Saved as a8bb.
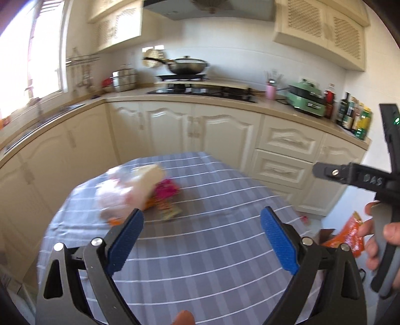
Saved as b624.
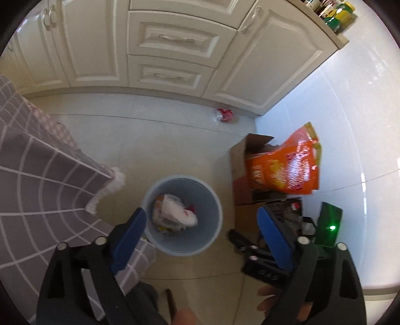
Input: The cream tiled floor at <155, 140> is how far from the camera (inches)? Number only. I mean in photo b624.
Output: 29.1
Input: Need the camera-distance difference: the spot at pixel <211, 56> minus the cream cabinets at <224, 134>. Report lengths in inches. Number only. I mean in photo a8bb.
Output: 7.8
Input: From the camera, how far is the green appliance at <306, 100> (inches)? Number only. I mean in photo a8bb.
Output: 28.2
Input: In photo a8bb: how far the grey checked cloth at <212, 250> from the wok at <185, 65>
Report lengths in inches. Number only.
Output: 44.6
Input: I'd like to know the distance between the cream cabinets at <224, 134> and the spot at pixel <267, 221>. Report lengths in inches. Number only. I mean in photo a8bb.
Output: 33.5
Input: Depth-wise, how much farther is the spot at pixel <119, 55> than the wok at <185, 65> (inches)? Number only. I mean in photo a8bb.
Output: 14.9
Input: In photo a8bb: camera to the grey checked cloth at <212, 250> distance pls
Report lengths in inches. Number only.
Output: 8.8
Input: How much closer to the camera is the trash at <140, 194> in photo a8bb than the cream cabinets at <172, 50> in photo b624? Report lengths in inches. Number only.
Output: 8.9
